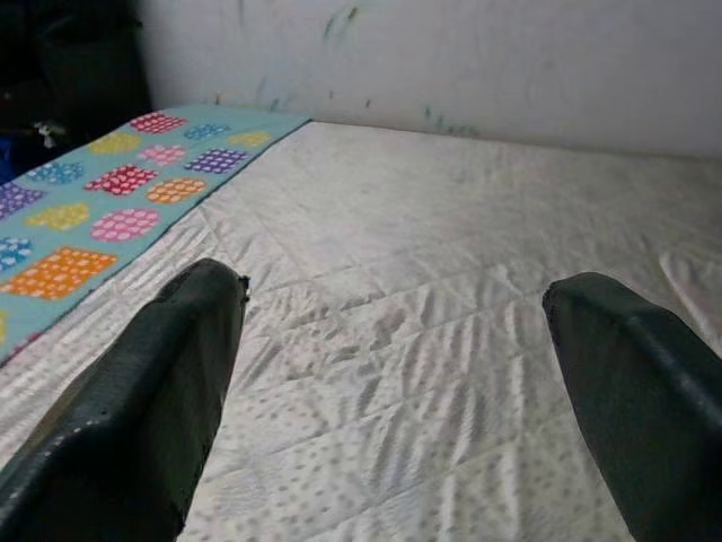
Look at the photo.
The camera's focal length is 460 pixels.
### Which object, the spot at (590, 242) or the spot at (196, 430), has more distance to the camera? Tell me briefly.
Probably the spot at (590, 242).

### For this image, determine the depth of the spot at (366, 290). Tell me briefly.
Somewhere near 763 millimetres.

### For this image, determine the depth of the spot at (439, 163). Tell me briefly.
1200 millimetres or so.

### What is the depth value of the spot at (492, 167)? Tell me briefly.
The spot at (492, 167) sits about 1180 millimetres away.

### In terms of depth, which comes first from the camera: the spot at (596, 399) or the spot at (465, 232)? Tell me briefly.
I'd say the spot at (596, 399).

